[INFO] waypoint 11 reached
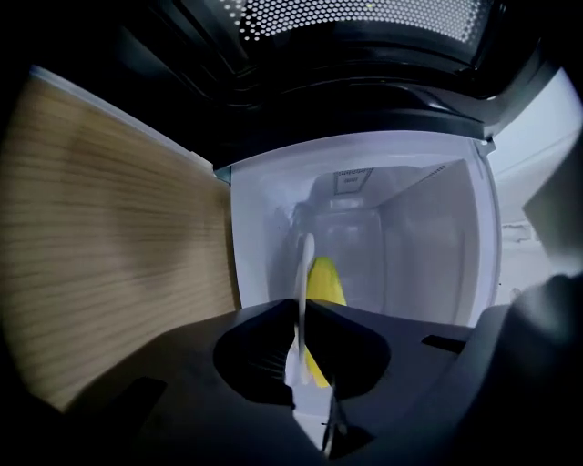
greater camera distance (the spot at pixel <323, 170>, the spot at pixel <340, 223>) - the spot at pixel <340, 223>
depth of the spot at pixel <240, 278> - 11 cm
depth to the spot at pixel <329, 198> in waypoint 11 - 28 cm
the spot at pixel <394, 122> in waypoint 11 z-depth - 6 cm
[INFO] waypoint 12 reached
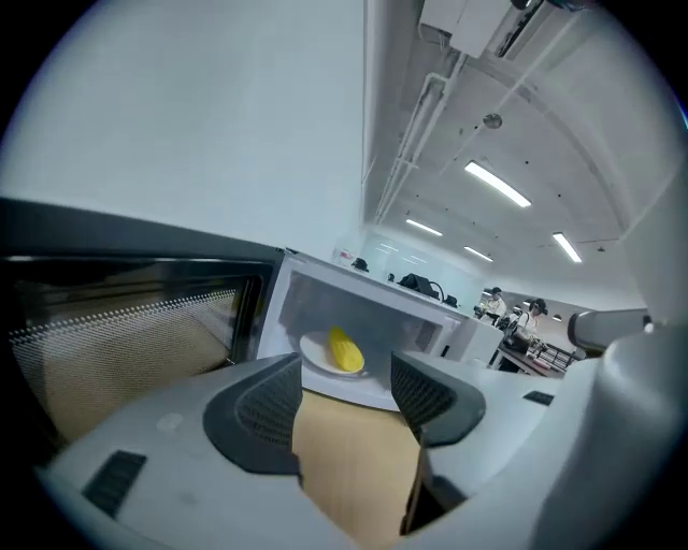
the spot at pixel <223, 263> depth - 13 cm
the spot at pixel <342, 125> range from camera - 70 cm
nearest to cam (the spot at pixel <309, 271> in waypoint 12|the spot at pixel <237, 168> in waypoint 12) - the spot at pixel <309, 271> in waypoint 12
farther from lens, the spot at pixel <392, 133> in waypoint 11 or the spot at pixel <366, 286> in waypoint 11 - the spot at pixel <366, 286> in waypoint 11
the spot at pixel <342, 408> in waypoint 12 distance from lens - 25 cm
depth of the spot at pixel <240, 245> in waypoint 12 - 14 cm
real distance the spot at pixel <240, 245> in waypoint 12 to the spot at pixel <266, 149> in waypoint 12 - 41 cm
